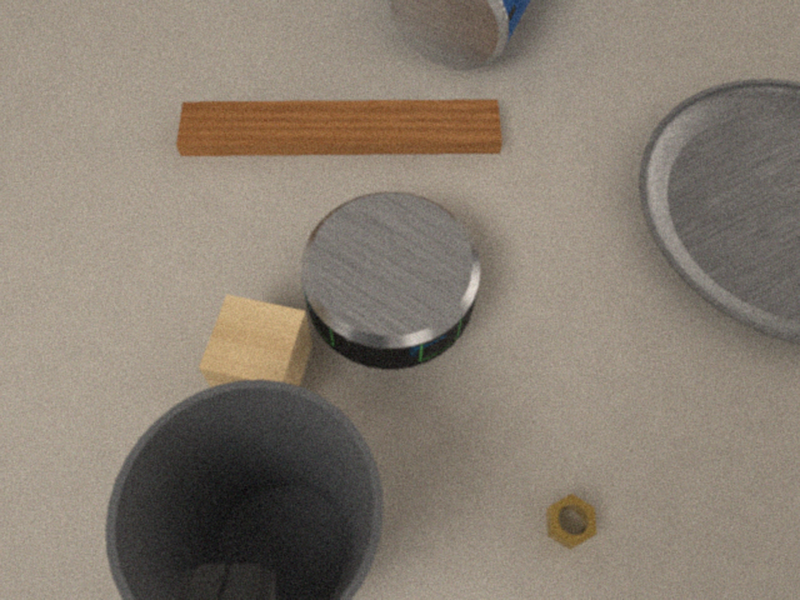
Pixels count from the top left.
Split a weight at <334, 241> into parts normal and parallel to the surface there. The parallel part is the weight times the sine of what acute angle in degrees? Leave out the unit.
0
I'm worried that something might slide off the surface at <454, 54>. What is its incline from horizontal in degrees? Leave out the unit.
90
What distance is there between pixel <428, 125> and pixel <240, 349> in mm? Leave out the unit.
174
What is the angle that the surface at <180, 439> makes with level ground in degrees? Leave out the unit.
82
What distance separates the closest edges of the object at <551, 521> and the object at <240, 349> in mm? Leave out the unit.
125
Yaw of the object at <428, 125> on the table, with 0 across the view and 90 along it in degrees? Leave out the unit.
1
